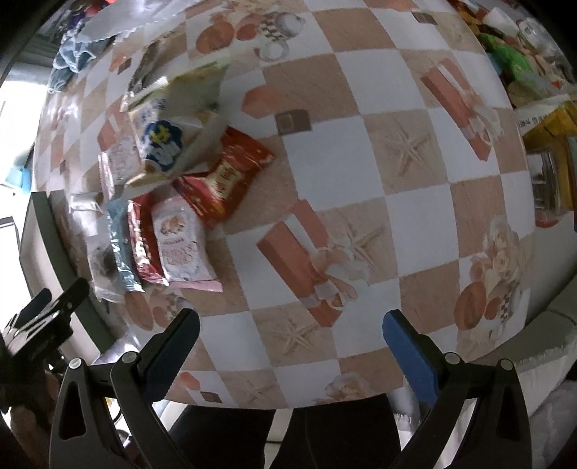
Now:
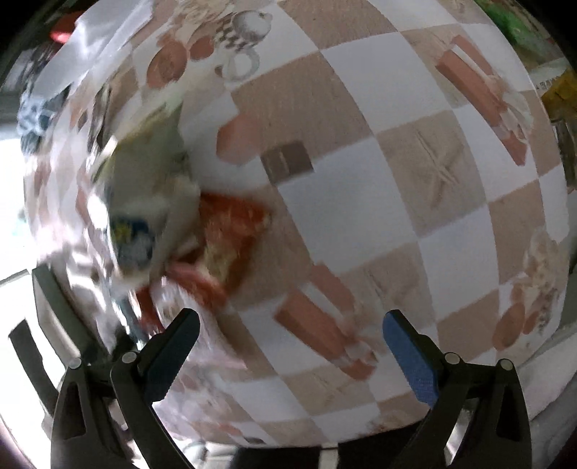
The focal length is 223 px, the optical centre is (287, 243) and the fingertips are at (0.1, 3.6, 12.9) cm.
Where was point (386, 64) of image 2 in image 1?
[381, 69]
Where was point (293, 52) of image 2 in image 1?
[314, 50]
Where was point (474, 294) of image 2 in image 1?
[436, 260]
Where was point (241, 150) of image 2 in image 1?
[260, 108]
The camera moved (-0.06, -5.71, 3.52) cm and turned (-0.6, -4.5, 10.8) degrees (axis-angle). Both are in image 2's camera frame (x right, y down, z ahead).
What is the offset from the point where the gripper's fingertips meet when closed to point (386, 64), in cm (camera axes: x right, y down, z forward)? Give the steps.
Match in image 1: (381, 69)
Lens distortion: too large to triangulate
Estimated depth ~ 11.0 cm
Right of the camera ~ 7.2 cm
Down from the camera ~ -13.0 cm
Offset = (right, down, depth) - fingertips = (7.2, -13.0, 11.0) - (0.1, 3.6, 12.9) = (7.1, -16.6, -1.9) cm
Between the fingers? no
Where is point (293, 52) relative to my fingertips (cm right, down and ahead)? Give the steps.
Match in image 1: (314, 50)
Lens distortion: too large to triangulate
Estimated depth ~ 12.5 cm
Right of the camera ~ 0.5 cm
Down from the camera ~ -14.8 cm
Offset = (right, down, depth) - fingertips = (0.5, -14.8, 12.5) - (0.1, 3.6, 12.9) = (0.4, -18.4, -0.4) cm
Between the fingers? no
